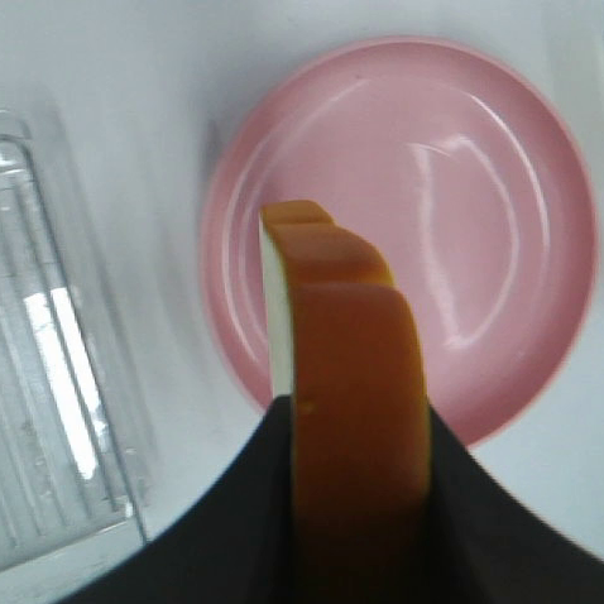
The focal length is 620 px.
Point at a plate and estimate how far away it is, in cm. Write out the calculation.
Pixel: (431, 152)
Opposite edges: (208, 195), (594, 268)
Apparent span = sqrt((594 - 208)^2 + (268 - 195)^2) = 393 px
True span: about 20.2 cm
Distance from the camera = focal length * true span / apparent span = 620 * 20.2 / 393 = 31.9 cm
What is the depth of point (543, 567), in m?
0.065
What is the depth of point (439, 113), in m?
0.324
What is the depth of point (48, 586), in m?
0.293
